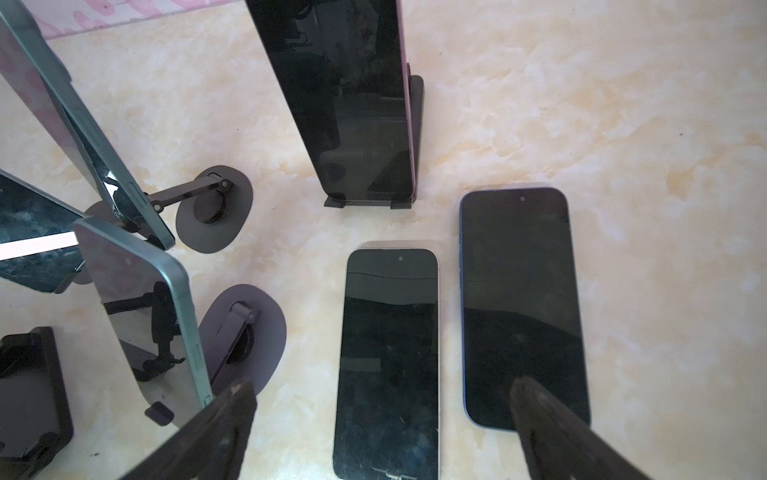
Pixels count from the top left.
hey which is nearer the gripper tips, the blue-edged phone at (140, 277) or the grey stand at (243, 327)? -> The blue-edged phone
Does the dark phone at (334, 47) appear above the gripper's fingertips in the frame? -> Yes
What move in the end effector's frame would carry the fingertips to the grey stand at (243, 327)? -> 10.6 centimetres left, 6.5 centimetres down, 10.0 centimetres forward
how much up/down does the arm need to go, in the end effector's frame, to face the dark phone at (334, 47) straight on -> 10.7 centimetres up
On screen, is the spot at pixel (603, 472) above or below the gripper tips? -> Below
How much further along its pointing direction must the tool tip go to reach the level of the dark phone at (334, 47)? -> 9.4 centimetres
